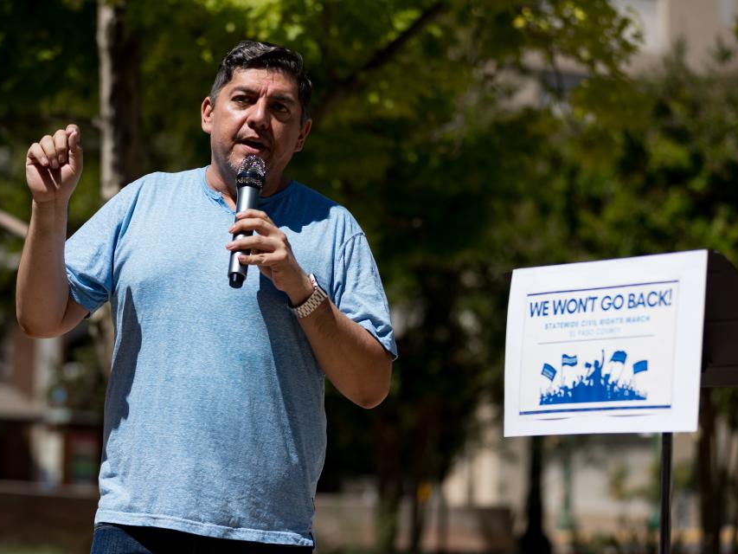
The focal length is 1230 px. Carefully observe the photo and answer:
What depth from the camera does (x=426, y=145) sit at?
10509 mm

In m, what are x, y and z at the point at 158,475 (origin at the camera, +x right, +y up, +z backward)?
(-0.45, -0.42, -2.63)

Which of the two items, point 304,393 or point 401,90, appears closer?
point 304,393

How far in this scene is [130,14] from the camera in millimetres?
7888

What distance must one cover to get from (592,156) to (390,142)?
170cm

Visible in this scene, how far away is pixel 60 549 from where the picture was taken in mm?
14970

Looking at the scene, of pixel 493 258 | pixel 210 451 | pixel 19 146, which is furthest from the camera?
pixel 493 258

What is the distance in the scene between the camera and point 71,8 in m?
9.39

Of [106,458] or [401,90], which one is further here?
[401,90]

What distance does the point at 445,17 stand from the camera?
30.8 ft

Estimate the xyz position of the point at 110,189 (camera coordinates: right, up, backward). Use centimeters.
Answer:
(-170, 58, -806)

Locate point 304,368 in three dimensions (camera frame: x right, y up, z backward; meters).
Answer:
(-0.14, -0.20, -2.74)

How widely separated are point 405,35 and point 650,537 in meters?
8.31

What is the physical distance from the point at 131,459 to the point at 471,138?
8.33 metres

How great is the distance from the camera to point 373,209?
33.2 ft

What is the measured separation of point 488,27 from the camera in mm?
8478

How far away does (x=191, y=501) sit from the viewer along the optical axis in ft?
8.53

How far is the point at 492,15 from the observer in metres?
8.31

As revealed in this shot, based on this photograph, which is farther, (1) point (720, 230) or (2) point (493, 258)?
(2) point (493, 258)

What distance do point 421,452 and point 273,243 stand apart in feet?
52.2

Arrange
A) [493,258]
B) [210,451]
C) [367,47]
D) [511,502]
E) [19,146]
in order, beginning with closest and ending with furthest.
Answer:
[210,451], [367,47], [19,146], [493,258], [511,502]

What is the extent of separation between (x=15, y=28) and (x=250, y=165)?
6.98m

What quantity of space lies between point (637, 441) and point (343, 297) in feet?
94.6
